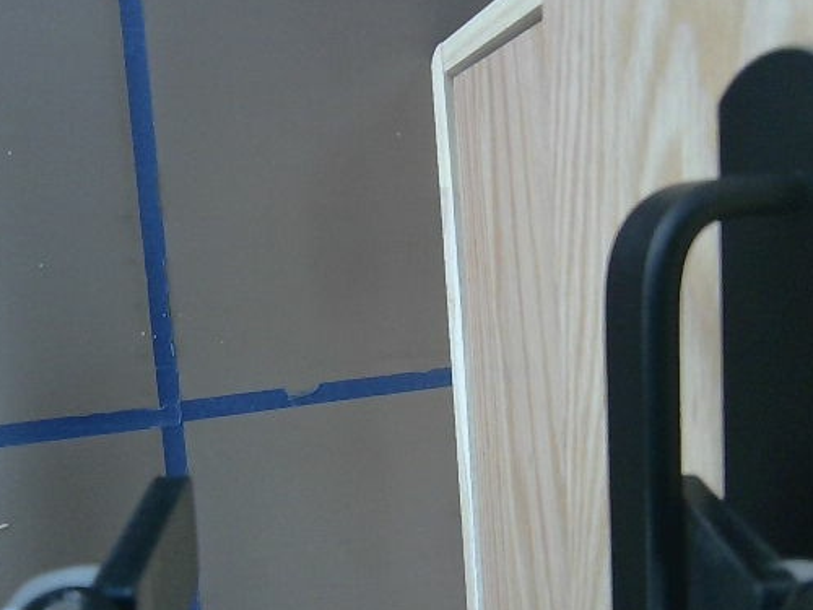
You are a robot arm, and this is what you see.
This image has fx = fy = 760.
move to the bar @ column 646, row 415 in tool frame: Right by 3.8 centimetres / up by 2.6 centimetres / back by 2.2 centimetres
